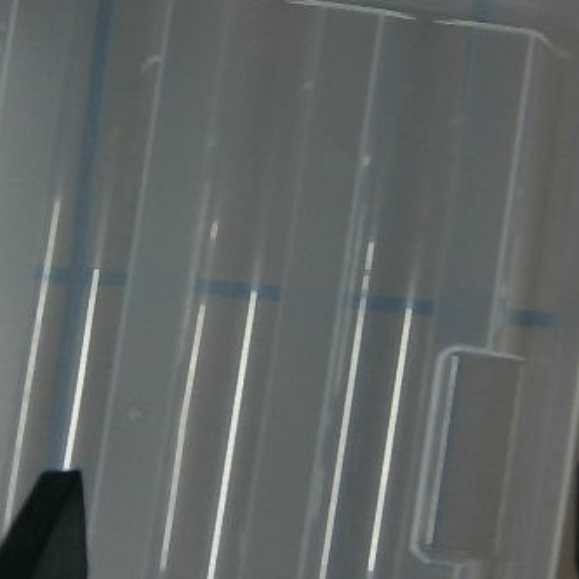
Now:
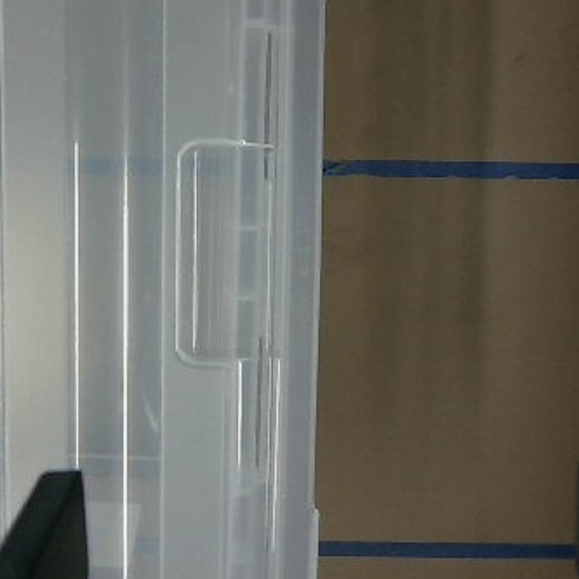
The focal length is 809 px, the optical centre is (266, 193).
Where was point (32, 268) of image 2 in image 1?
out of view
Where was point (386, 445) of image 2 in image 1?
hidden
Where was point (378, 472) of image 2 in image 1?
hidden
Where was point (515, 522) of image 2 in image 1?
out of view
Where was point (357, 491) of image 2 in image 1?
out of view
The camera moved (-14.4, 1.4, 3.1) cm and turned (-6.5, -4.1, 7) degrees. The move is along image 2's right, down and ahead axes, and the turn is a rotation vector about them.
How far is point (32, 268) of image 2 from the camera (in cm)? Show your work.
In image 1: out of view, so can't triangulate
Depth ≈ 40.6 cm
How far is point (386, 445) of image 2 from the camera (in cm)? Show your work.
In image 1: hidden, so can't triangulate
Depth ≈ 50.2 cm
